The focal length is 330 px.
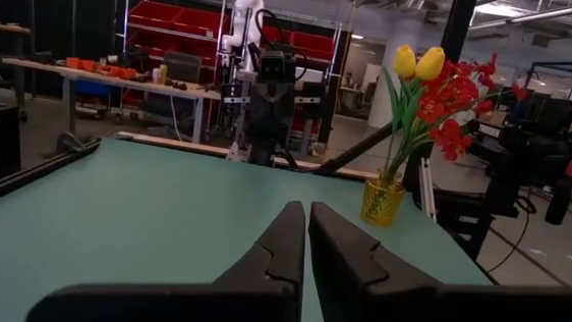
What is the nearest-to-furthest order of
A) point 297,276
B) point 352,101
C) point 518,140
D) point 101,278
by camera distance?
point 297,276
point 101,278
point 518,140
point 352,101

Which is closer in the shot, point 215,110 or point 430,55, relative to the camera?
point 430,55

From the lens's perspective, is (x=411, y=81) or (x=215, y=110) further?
(x=215, y=110)

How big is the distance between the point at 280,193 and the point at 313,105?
196mm

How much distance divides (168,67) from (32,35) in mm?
1691

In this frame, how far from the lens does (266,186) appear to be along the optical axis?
70.5 centimetres

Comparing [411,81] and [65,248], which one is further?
[411,81]

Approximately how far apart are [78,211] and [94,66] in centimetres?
301.4

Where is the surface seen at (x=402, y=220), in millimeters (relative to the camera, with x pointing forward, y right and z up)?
(665, 234, -120)

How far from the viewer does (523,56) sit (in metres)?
4.590

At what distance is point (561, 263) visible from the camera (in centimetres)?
257.4

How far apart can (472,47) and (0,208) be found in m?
5.526

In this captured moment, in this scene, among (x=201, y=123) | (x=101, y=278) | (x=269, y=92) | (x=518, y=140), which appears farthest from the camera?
(x=201, y=123)

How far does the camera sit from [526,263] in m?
2.492

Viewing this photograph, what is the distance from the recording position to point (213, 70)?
12.489 feet

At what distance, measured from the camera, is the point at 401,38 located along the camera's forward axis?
479.8cm

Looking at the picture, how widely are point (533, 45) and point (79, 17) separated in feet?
19.164

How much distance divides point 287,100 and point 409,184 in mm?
423

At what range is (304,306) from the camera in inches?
14.57

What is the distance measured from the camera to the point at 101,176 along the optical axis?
604mm

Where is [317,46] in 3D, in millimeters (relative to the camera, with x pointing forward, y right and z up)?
(4466, 419, 1549)

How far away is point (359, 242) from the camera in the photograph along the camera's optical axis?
0.250 ft

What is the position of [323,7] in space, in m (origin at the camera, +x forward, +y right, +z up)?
(4.721, 0.531, 2.195)
